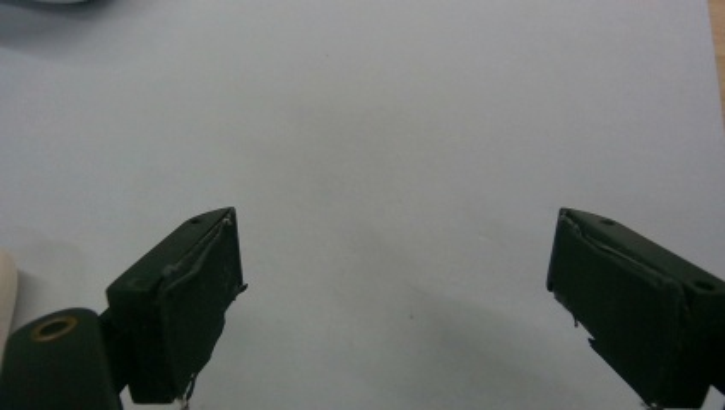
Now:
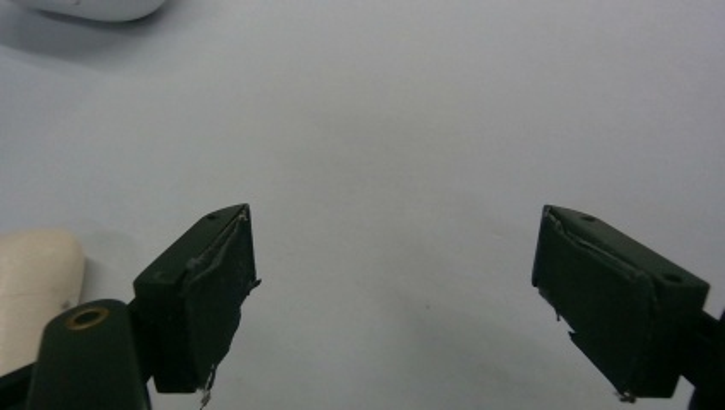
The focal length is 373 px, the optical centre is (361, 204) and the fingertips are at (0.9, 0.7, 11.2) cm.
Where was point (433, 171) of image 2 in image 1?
[419, 171]
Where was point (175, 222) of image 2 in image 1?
[129, 230]
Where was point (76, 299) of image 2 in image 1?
[9, 318]
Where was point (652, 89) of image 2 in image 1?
[641, 87]
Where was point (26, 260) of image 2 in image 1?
out of view
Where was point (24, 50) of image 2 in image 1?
out of view
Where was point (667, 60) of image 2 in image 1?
[654, 58]
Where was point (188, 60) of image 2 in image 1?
[145, 48]
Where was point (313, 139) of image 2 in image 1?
[286, 136]
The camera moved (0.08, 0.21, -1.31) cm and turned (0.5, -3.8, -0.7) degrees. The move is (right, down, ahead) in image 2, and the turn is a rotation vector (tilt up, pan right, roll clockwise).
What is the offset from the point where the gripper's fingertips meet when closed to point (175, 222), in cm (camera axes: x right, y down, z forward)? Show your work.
Match in image 1: (129, 230)
Lens distortion: small
Without the rotation = (129, 230) rotated by (-0.5, 3.8, 0.7) degrees = (162, 230)
Parallax in x = 162 − 175 = -13 px
Pixels from centre = 162 − 361 = -199 px
Depth = (focal length × move right − pixels from centre × move ahead) ÷ parallax = (373 × 0.08 − (-199) × (-1.31)) ÷ (-13) = (29.84 − 260.69) ÷ (-13) = -230.85 ÷ (-13) = 17.8 cm
Right of the camera = (x − centre x) × depth ÷ focal length = (175 − 361) × 17.8 ÷ 373 = -8.9 cm
Down from the camera = (y − centre y) × depth ÷ focal length = (222 − 204) × 17.8 ÷ 373 = 0.9 cm
Offset = (right, down, depth) − fingertips = (-8.9, 0.9, 17.8) − (0.9, 0.7, 11.2) = (-9.8, 0.2, 6.6) cm
Between the fingers? no
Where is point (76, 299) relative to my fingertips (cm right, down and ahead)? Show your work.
Match in image 1: (9, 318)
Lens distortion: small, but the parallax is too slight for a reliable depth
Depth by eye ≈ 13.9 cm
Right of the camera ≈ -10.8 cm
Down from the camera ≈ 3.6 cm
Offset = (right, down, depth) − fingertips = (-10.8, 3.6, 13.9) − (0.9, 0.7, 11.2) = (-11.7, 2.9, 2.7) cm
Between the fingers? no
